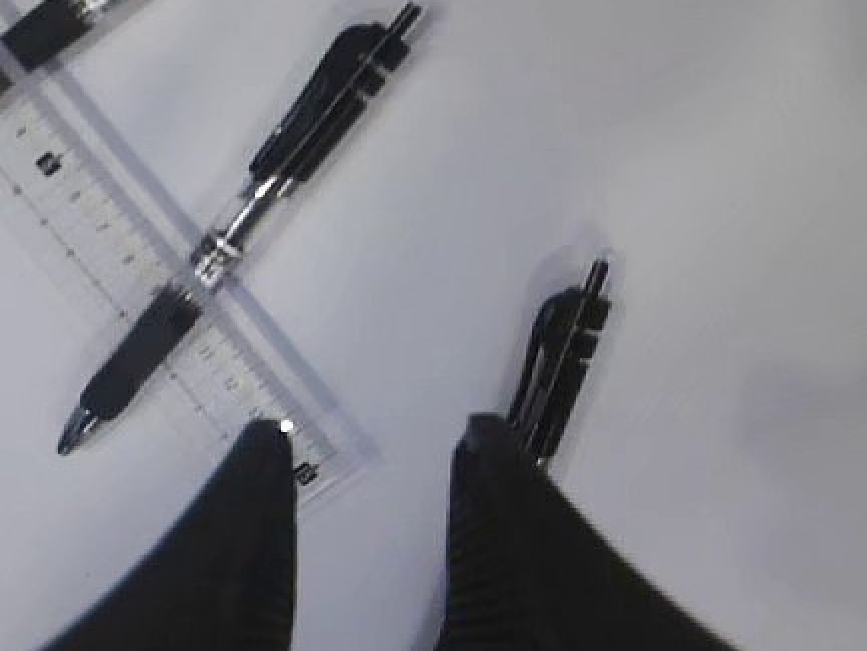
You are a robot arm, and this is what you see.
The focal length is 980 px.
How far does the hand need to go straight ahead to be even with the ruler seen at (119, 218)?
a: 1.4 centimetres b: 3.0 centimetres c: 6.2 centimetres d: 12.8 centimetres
d
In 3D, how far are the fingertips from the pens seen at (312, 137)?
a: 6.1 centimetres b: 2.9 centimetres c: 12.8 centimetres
c
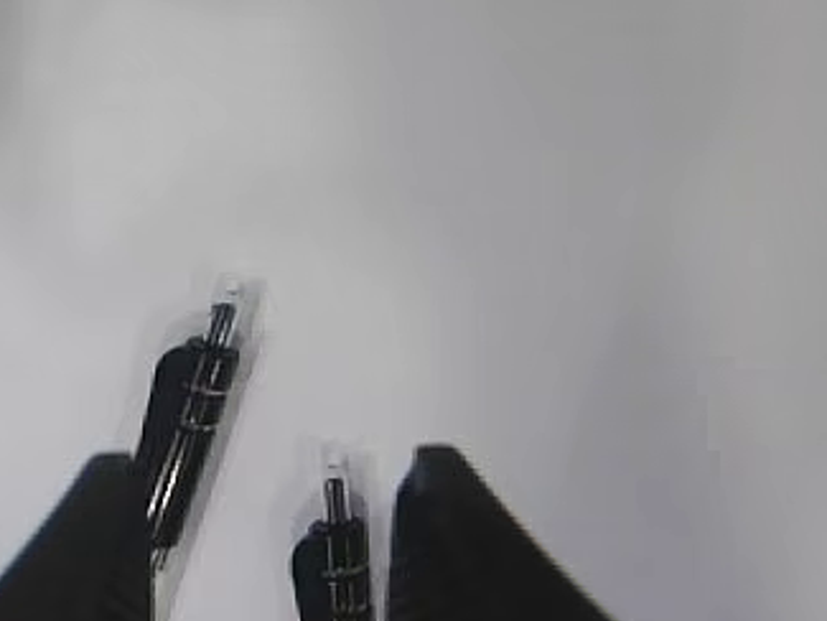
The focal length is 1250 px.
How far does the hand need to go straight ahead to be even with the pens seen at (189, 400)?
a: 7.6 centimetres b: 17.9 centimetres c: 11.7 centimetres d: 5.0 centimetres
c
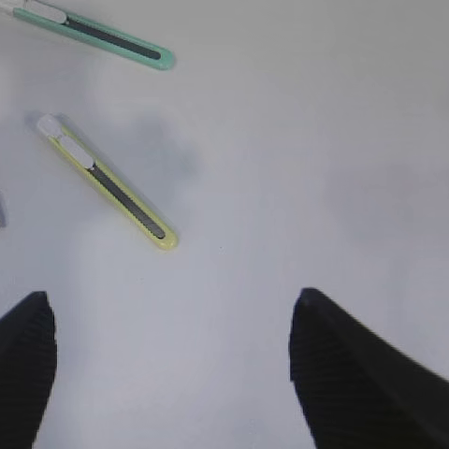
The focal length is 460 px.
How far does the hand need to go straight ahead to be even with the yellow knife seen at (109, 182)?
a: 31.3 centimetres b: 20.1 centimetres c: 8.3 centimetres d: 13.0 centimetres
b
